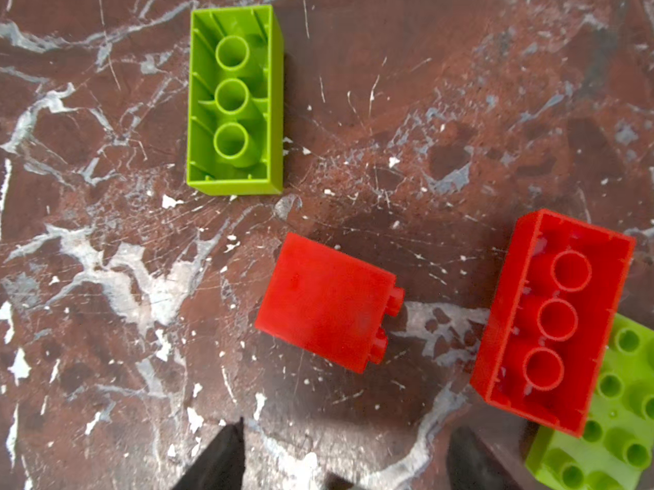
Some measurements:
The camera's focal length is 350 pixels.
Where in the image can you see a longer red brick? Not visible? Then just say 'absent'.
<555, 323>
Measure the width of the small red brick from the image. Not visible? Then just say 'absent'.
Approximately 39 millimetres.
